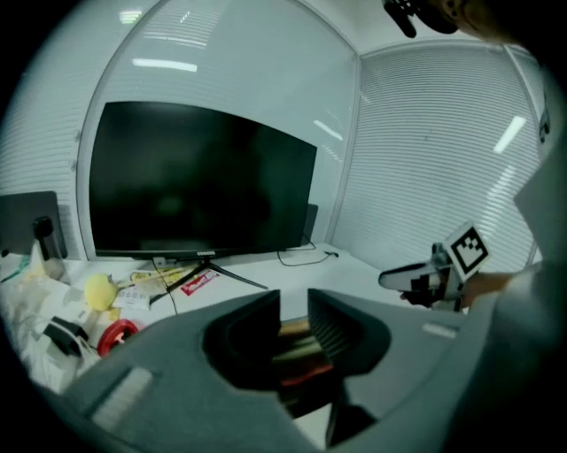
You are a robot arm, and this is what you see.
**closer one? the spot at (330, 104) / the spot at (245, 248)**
the spot at (245, 248)

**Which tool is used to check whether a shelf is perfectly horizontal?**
A spirit level.

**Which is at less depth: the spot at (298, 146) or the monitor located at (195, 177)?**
the monitor located at (195, 177)

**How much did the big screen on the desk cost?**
I can't tell what the screen cost from the photo.

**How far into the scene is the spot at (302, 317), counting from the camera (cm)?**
~31 cm

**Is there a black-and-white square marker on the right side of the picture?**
Yes, a square marker with a black-and-white pattern is on the right.

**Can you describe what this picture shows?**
A fisheye view past dark gripper jaws shows a white desk with a large black screen, a clutter of small items on the left, and pale panels with blinds behind.

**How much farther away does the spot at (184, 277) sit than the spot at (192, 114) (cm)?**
~10 cm

